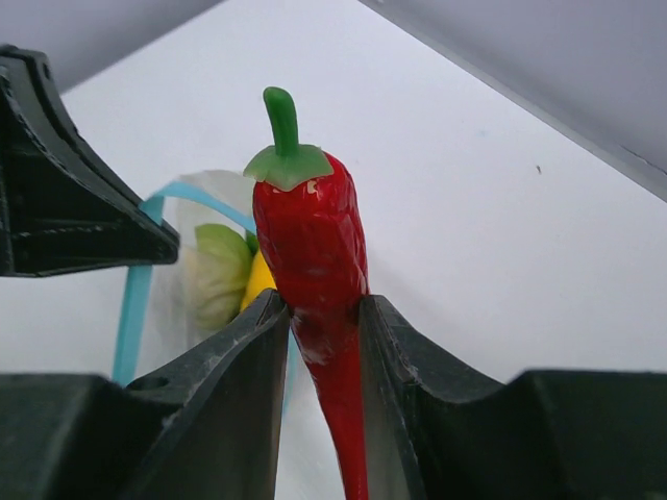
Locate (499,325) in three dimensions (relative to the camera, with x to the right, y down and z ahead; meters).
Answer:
(0.172, 0.078, 0.465)

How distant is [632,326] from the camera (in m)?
0.46

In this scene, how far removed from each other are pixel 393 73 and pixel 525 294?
1.136 feet

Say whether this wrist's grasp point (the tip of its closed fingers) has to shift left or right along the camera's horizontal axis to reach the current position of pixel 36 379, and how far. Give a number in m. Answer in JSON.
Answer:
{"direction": "left", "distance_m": 0.019}

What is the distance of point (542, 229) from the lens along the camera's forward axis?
514 mm

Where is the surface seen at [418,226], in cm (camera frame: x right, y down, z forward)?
(9.7, -2.7, 51.6)

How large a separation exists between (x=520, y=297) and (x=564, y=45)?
0.32 meters

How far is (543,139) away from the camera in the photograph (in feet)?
1.87

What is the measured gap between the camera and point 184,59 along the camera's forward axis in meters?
0.63

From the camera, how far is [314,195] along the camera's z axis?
116mm

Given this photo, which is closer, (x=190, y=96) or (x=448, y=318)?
(x=448, y=318)

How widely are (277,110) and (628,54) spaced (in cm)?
55.0

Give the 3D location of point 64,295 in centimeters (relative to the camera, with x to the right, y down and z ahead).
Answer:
(-29.1, 4.9, 48.1)

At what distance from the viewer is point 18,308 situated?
0.47m

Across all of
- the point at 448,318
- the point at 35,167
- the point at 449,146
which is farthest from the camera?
the point at 449,146

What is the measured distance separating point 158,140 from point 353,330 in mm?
513

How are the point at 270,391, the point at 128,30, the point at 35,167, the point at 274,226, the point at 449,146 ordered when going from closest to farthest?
1. the point at 270,391
2. the point at 274,226
3. the point at 35,167
4. the point at 449,146
5. the point at 128,30

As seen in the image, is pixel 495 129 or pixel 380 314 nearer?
pixel 380 314

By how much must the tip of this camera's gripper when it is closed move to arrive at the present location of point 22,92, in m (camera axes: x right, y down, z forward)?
(-0.133, -0.087, 0.045)

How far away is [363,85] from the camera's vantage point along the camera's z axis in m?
0.61

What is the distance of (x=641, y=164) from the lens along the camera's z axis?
1.817 ft

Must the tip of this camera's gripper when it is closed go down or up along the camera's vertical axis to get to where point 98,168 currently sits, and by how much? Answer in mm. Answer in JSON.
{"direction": "up", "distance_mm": 59}

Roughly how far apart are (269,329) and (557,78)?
610mm

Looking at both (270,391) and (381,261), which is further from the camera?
(381,261)

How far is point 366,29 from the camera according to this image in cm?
65.8

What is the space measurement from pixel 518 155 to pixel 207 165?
38.6 centimetres

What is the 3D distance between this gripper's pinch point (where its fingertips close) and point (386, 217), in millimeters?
382
